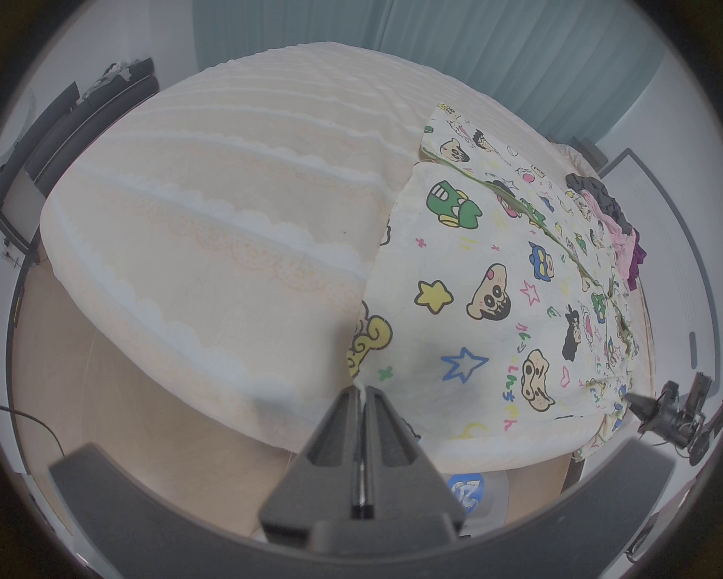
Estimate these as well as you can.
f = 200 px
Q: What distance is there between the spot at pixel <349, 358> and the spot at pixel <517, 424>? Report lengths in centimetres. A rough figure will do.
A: 12 centimetres
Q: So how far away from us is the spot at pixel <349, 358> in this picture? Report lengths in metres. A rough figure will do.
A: Roughly 0.09 metres from the viewpoint.
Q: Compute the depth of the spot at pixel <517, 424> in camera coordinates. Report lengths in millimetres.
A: Roughly 91 millimetres.
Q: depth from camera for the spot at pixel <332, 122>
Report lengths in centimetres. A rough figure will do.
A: 17 centimetres or so.
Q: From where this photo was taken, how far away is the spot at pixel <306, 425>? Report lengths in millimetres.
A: Depth: 81 millimetres.
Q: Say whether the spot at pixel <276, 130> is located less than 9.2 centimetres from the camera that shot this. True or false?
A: False
